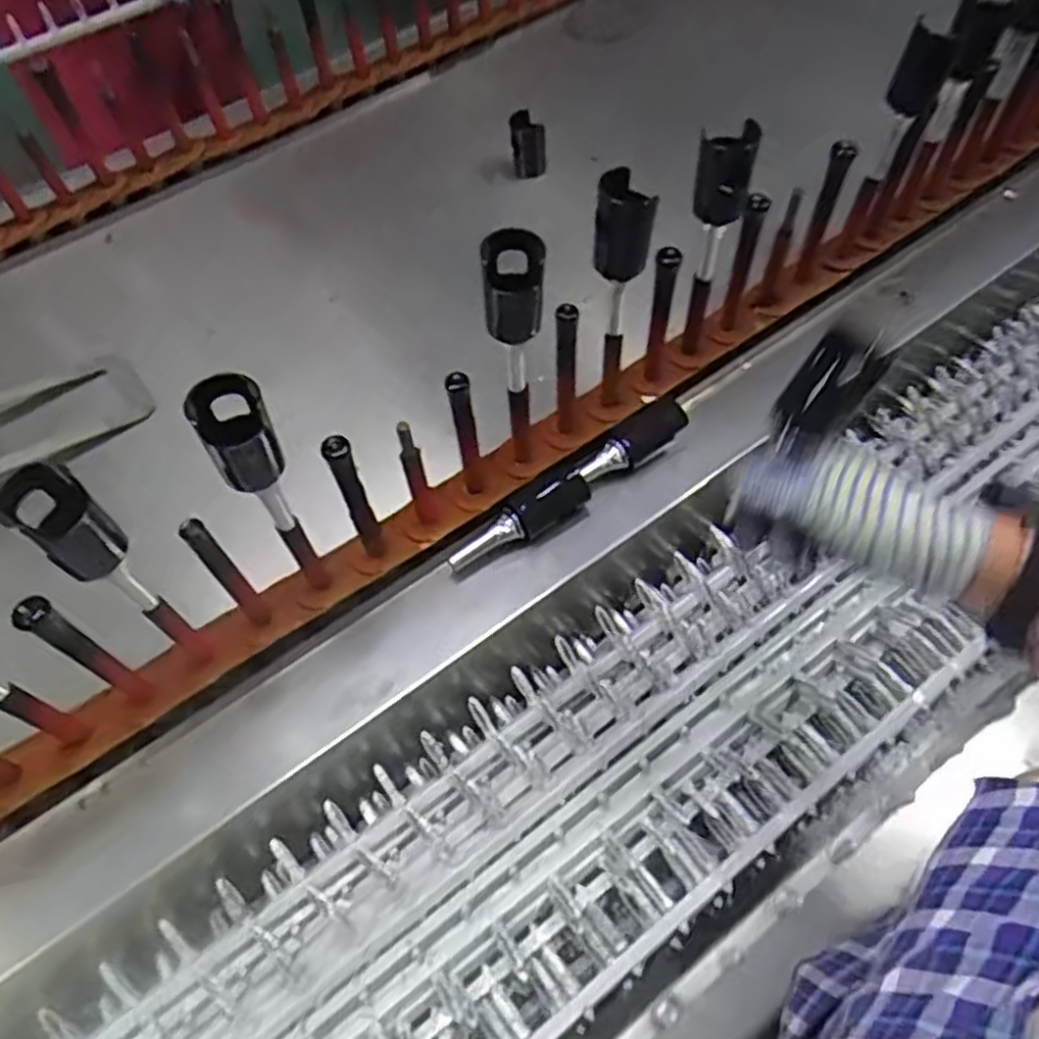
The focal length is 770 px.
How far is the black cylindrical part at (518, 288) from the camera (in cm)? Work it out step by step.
Opposite edges: (513, 228), (513, 346)
True size ≈ 8.0 cm
Size in pixels = 346 − 228 = 118 px
Distance from the camera = focal length × true size ÷ size in pixels = 770 × 8.0 ÷ 118 = 52.2 cm
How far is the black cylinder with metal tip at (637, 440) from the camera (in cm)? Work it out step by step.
Opposite edges: (580, 477), (683, 408)
True size ≈ 11.2 cm
Size in pixels = √((683 − 580)² + (477 − 408)²) = 124 px
Distance from the camera = focal length × true size ÷ size in pixels = 770 × 11.2 ÷ 124 = 69.5 cm
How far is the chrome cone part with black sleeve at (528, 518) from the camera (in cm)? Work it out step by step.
Opposite edges: (449, 567), (589, 484)
True size ≈ 14.1 cm
Size in pixels = √((589 − 449)² + (567 − 484)²) = 163 px
Distance from the camera = focal length × true size ÷ size in pixels = 770 × 14.1 ÷ 163 = 66.6 cm
